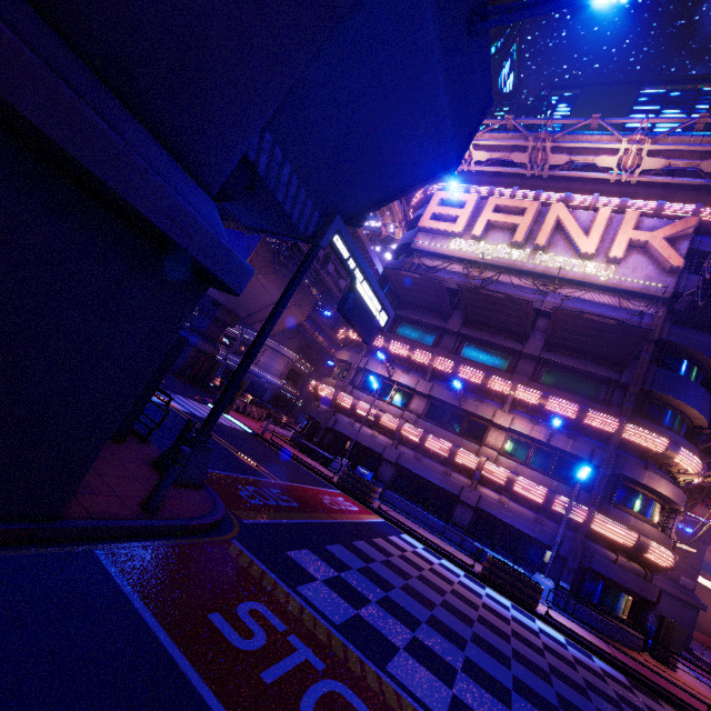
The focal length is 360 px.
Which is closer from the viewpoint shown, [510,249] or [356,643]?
[356,643]

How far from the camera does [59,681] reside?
9.11ft

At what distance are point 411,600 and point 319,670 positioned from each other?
186 inches

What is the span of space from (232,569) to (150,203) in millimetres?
5349

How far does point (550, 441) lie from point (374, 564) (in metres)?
13.6

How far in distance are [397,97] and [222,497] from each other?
10.3m

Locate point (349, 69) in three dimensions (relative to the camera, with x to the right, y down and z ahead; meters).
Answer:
(-0.13, -6.15, 7.65)

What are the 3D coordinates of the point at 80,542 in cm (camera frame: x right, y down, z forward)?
(-342, 233, 442)

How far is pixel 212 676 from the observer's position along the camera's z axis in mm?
3551

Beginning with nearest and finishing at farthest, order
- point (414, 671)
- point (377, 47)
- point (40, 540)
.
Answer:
point (40, 540) → point (414, 671) → point (377, 47)

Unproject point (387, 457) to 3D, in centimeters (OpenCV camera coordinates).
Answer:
(195, 626, 2189)

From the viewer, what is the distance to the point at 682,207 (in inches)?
810

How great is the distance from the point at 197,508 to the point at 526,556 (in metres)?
18.0

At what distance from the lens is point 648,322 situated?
19516 millimetres

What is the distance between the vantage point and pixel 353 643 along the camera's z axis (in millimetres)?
5395

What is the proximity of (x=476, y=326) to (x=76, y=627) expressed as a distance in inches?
892

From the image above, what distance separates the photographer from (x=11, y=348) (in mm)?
3412

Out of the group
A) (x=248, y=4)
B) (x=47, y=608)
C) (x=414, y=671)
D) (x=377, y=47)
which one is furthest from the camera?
(x=377, y=47)

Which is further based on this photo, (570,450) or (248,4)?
(570,450)

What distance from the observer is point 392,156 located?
9.55 metres

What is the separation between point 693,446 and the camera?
1795 centimetres

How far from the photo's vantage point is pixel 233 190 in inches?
346

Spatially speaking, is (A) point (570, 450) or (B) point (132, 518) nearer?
(B) point (132, 518)
